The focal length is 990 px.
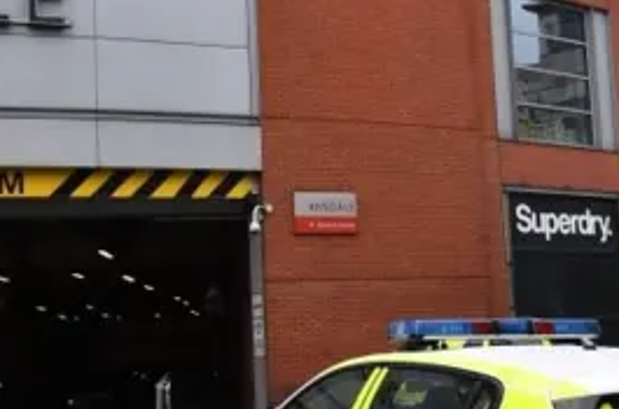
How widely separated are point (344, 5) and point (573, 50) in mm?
6481

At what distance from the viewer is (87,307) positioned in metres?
36.7

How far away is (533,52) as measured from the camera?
20923 mm

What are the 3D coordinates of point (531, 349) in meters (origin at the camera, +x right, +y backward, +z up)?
(1.00, -4.44, -0.66)

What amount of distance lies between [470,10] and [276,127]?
4.97m

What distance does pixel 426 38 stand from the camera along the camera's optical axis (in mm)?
18518

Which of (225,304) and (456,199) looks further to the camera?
(225,304)

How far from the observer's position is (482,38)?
19.6m

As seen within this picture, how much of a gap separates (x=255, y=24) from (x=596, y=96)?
864 centimetres

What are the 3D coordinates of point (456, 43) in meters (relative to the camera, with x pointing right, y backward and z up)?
(2.75, -18.89, 2.97)

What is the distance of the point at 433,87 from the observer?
18.4 metres

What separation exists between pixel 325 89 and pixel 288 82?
2.24 ft

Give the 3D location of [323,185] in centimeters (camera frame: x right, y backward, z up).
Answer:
(24, -1702, 30)

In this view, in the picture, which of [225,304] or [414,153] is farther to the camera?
[225,304]

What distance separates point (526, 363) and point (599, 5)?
1973 cm

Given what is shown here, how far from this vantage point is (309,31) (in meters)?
17.5

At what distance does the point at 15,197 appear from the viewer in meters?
15.6

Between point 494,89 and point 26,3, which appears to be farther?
point 494,89

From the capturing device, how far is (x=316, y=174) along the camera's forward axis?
1704 cm

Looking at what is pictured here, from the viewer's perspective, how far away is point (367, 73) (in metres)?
17.8

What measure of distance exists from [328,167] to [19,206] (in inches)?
202
